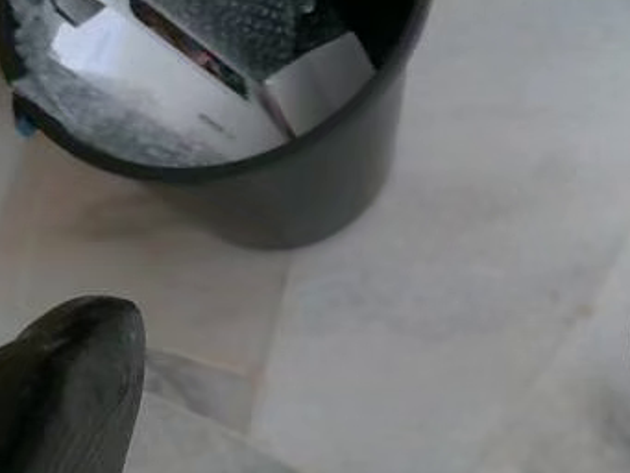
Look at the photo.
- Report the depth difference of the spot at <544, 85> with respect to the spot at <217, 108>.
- 104 mm
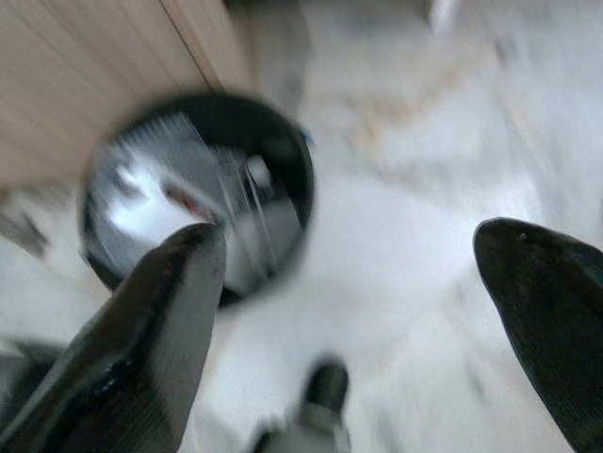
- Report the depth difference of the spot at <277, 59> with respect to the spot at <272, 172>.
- 214 mm
